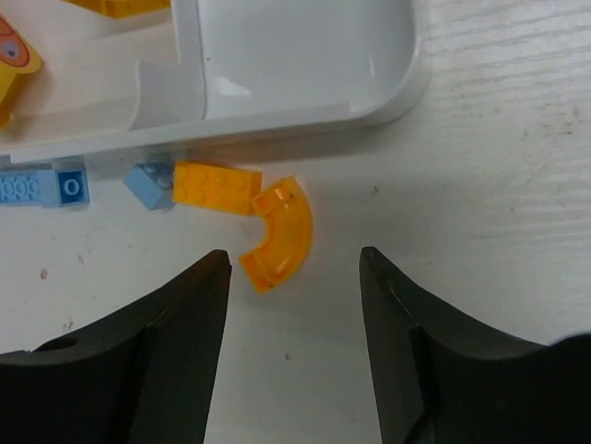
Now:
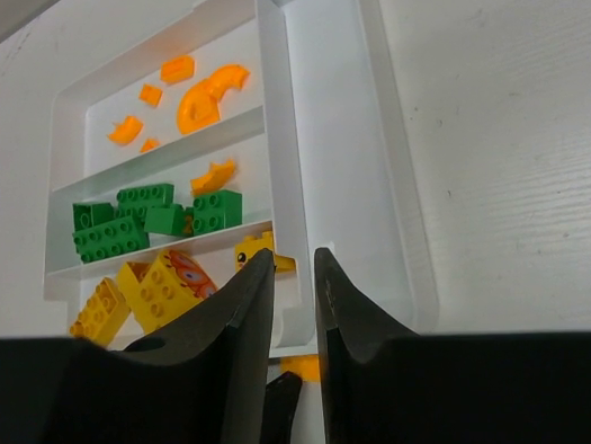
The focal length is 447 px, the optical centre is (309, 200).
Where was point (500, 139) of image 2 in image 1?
out of view
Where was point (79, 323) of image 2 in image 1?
out of view
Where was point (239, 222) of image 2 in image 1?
out of view
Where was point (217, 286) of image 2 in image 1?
[31, 43]
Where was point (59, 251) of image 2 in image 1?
out of view
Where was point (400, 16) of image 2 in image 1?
out of view
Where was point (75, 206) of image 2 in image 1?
out of view
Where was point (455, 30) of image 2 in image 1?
out of view
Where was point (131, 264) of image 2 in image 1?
out of view
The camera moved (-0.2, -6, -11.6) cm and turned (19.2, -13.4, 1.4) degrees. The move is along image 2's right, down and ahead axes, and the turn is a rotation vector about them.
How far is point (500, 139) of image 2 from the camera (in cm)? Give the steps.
In image 1: out of view, so can't triangulate
Estimated depth: about 24.9 cm
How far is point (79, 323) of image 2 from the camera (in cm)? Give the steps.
In image 1: out of view, so can't triangulate
Estimated depth: about 38.1 cm
